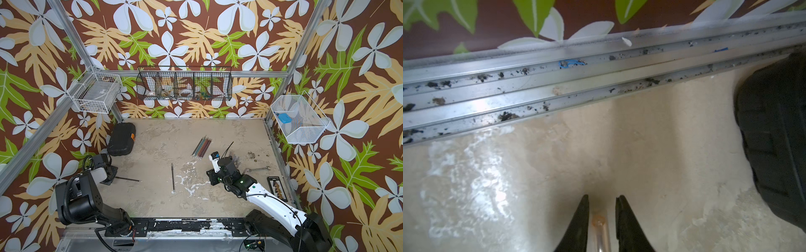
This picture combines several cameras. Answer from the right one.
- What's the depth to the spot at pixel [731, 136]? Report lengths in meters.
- around 0.12 meters
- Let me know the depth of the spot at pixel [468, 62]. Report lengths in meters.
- around 0.11 meters
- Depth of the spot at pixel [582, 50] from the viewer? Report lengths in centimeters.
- around 14 centimeters
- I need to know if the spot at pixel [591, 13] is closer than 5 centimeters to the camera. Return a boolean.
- false
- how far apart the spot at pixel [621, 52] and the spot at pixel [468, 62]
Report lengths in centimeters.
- around 13 centimeters
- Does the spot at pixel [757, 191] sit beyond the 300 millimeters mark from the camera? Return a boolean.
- false
